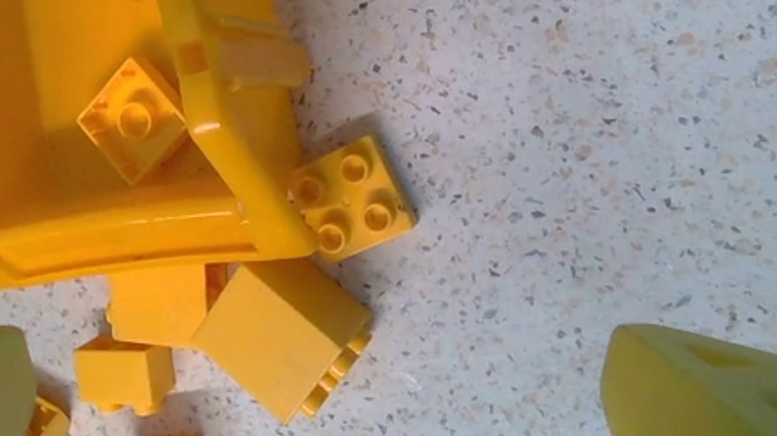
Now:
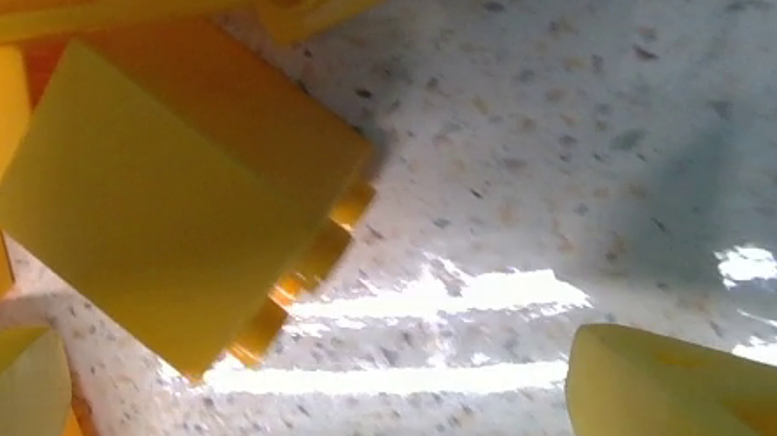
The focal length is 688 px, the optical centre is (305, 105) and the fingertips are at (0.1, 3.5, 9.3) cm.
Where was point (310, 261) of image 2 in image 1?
[338, 366]
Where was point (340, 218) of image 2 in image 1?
[354, 347]
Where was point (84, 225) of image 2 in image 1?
[238, 346]
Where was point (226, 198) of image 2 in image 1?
[303, 336]
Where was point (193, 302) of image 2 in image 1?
[285, 384]
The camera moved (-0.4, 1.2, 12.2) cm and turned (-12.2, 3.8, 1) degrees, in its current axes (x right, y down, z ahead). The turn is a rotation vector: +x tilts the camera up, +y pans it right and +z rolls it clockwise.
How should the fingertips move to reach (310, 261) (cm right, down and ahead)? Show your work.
Same point in image 1: (338, 366)
Lens distortion: too large to triangulate
Depth ~ 8.6 cm
Right of the camera = (x - centre x) * depth / focal length = (310 - 305) * 8.6 / 688 = 0.1 cm
Down from the camera = (y - centre y) * depth / focal length = (261 - 105) * 8.6 / 688 = 1.9 cm
From the fingertips = (right, down, depth) - fingertips = (0.1, 1.9, 8.6) - (0.1, 3.5, 9.3) = (0.0, -1.6, -0.7) cm
Would the fingertips close on that exact spot? maybe
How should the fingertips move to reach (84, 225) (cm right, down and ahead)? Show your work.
Same point in image 1: (238, 346)
Lens distortion: small
With the camera's turn undone = (238, 346) rotated by (12.2, -3.8, -1) degrees = (199, 193)
Parallax in x = 199 - 84 = 115 px
Pixels from centre = 199 - 305 = -106 px
Depth = (focal length * move right - pixels from centre * move ahead) / parallax = (688 * (-0.4) - (-106) * 12.2) / 115 = (-275.2 - (-1293.2)) / 115 = 1018 / 115 = 8.9 cm
Right of the camera = (x - centre x) * depth / focal length = (84 - 305) * 8.9 / 688 = -2.9 cm
Down from the camera = (y - centre y) * depth / focal length = (225 - 105) * 8.9 / 688 = 1.6 cm
From the fingertips = (right, down, depth) - fingertips = (-2.9, 1.6, 8.9) - (0.1, 3.5, 9.3) = (-3.0, -1.9, -0.4) cm
Would the fingertips close on that exact spot? no
